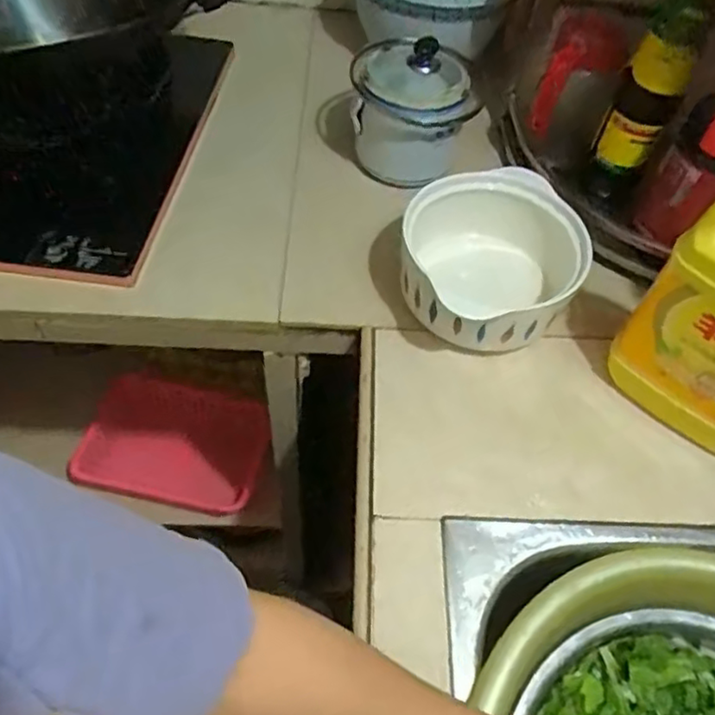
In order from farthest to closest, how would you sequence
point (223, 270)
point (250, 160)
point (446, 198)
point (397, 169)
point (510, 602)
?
point (250, 160)
point (223, 270)
point (397, 169)
point (446, 198)
point (510, 602)

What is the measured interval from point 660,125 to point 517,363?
298 millimetres

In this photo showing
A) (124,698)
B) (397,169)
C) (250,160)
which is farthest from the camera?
(250,160)

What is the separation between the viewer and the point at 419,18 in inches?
28.76

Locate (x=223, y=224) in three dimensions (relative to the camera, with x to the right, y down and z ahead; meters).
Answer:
(-0.197, -0.197, 0.938)

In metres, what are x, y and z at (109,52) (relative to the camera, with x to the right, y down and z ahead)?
(-0.264, -0.327, 0.683)

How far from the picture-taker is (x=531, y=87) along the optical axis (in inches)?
27.91

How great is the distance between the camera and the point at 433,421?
0.560 meters

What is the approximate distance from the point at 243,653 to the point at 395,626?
16.7 centimetres

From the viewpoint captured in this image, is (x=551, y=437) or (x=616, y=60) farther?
(x=616, y=60)

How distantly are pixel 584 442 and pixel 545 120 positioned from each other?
1.227 feet

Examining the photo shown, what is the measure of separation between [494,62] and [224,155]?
78.2cm

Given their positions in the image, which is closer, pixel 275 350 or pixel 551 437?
pixel 551 437

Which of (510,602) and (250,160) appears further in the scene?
(250,160)

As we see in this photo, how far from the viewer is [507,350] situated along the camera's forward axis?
0.589 meters

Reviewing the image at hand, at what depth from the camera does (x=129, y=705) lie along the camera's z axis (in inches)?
10.13

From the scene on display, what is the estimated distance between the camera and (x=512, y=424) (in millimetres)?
553

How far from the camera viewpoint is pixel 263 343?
630mm

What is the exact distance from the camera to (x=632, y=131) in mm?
652

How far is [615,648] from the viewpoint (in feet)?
1.628

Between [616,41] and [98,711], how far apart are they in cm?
68.5

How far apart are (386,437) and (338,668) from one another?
0.231m

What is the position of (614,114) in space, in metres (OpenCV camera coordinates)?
(0.272, -0.258, 0.653)
